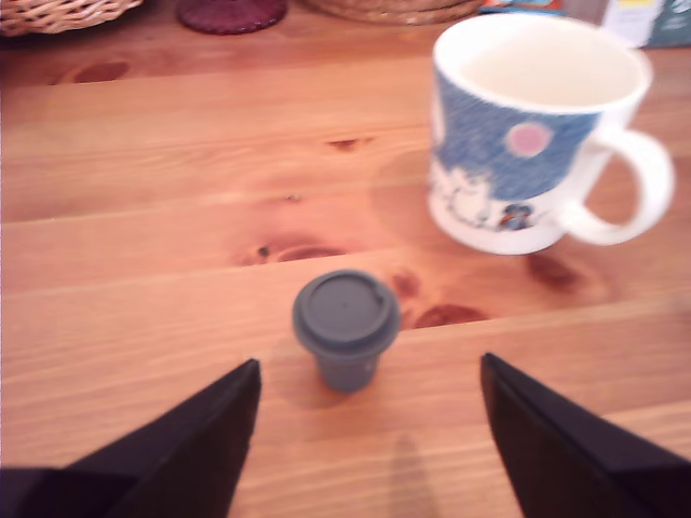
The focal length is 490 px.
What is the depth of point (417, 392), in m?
0.18
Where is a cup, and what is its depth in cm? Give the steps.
Pixel: (347, 315)
Endpoints: (309, 350), (395, 298)
Span in the image = sqrt((395 - 309)**2 + (350 - 298)**2) = 100 px
True span ~ 3.3 cm
Depth = focal length * true span / span in the image = 490 * 3.3 / 100 = 16.2 cm
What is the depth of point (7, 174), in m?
0.27
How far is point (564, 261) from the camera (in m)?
0.23
